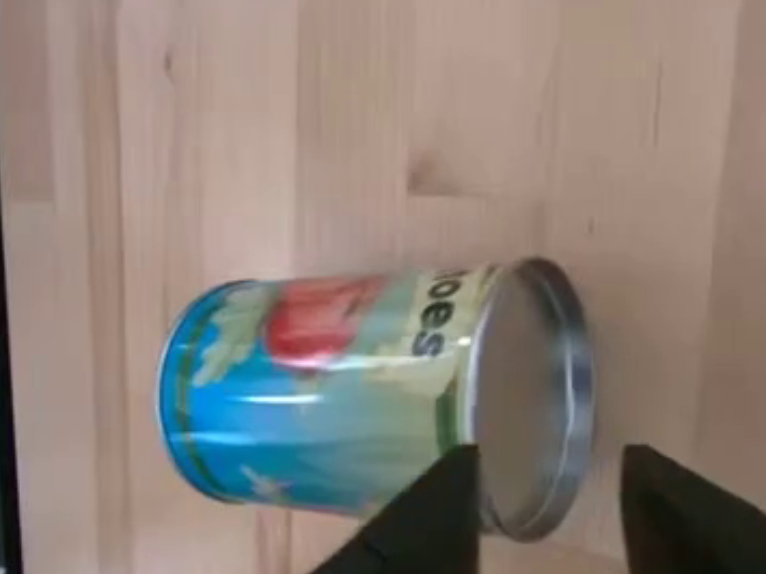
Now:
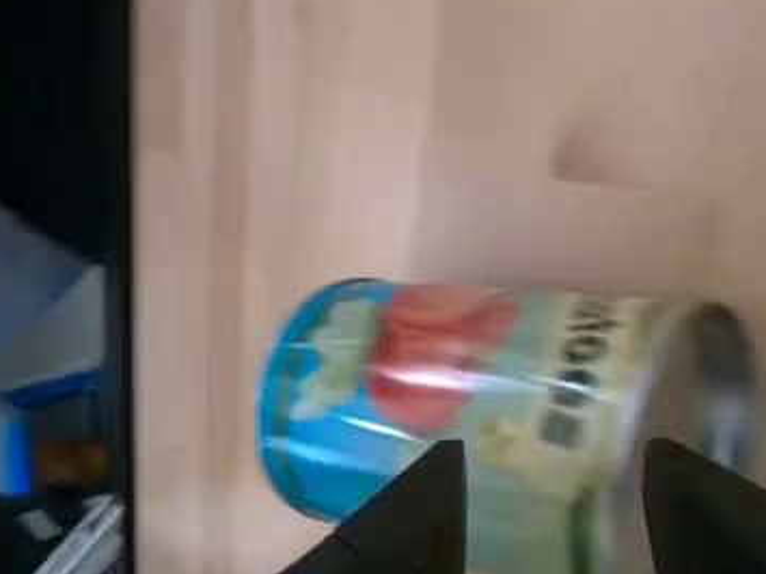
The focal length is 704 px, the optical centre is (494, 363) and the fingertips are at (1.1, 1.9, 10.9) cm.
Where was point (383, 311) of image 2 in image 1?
[273, 291]
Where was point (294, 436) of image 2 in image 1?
[198, 429]
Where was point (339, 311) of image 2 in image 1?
[234, 296]
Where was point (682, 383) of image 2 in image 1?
[527, 324]
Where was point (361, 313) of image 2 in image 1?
[255, 293]
